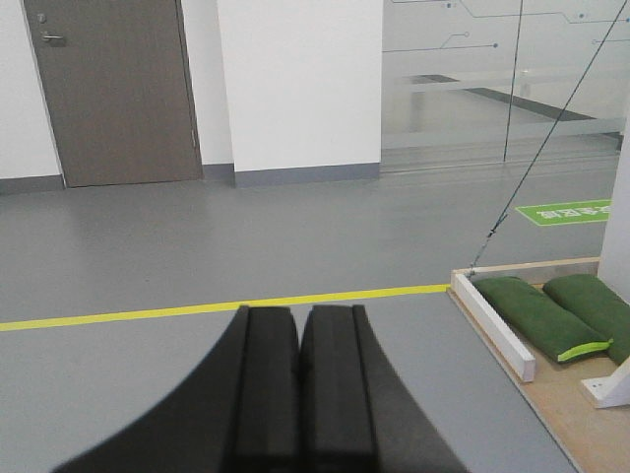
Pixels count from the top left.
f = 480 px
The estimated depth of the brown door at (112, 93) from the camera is 3.1 m.
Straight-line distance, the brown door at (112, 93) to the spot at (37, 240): 1.1 m.
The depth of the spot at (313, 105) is 3.0 m.
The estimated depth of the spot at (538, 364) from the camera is 1.4 m.
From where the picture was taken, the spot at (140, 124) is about 3.2 m away.
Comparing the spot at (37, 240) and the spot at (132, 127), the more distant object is the spot at (132, 127).
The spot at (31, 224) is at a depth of 2.7 m.
